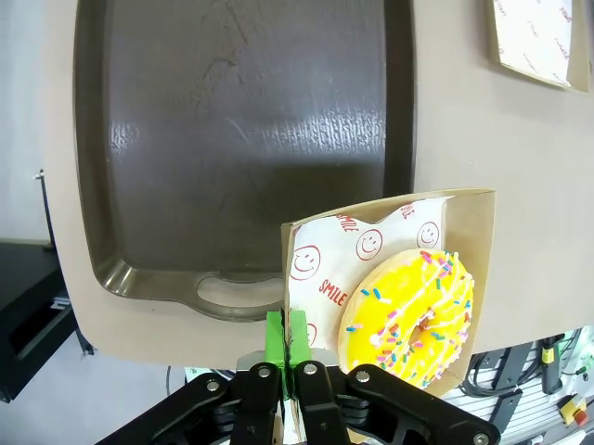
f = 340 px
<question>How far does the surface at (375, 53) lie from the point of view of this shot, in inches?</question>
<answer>About 9.8 inches from the camera.</answer>
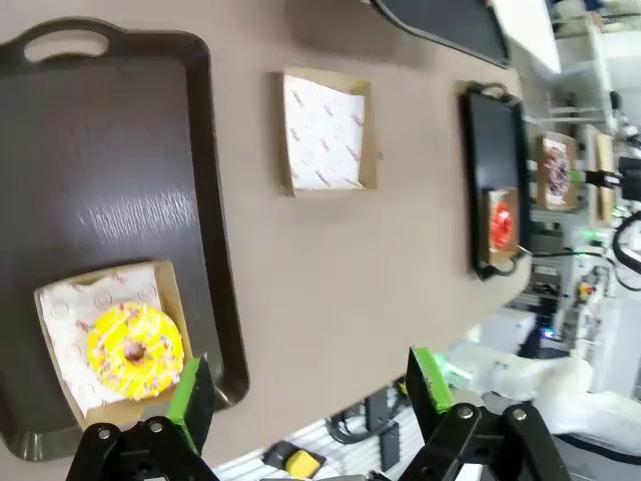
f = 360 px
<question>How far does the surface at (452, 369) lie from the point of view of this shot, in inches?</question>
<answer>About 34.7 inches from the camera.</answer>
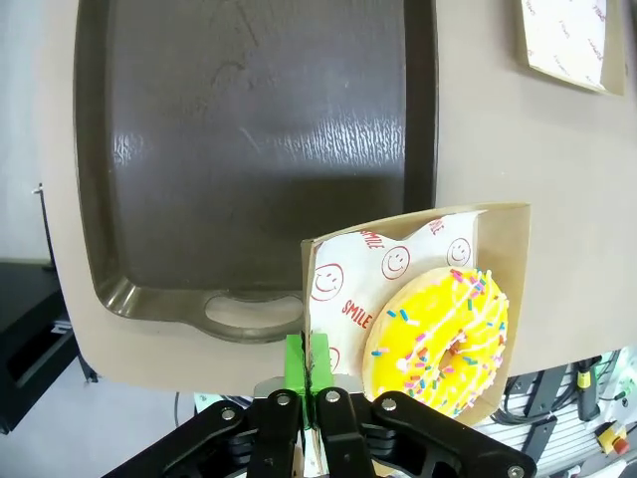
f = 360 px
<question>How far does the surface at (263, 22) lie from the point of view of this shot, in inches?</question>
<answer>About 9.5 inches from the camera.</answer>
